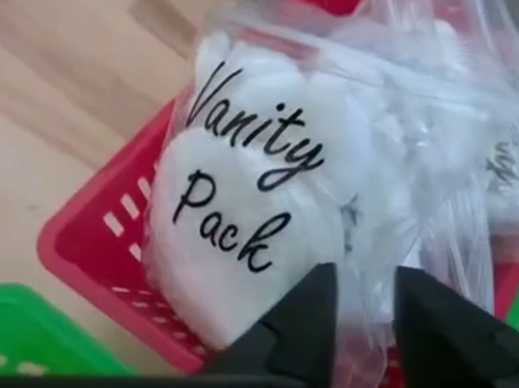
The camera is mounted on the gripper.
The Euclidean distance from the gripper fingertips to the red plastic basket at <94, 251> is 7.3 cm.
